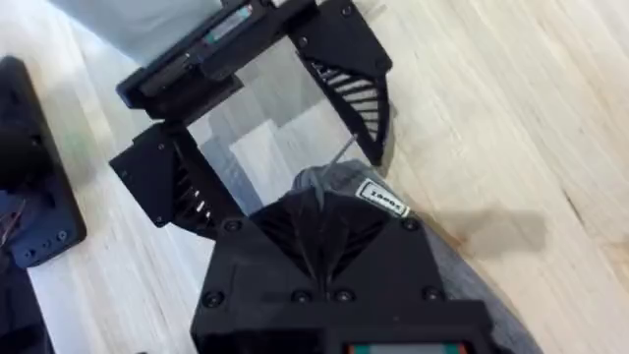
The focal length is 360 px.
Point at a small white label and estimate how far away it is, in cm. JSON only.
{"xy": [371, 192], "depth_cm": 23.3}
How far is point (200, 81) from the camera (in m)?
0.218
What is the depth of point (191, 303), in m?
0.309
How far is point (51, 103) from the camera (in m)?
0.350
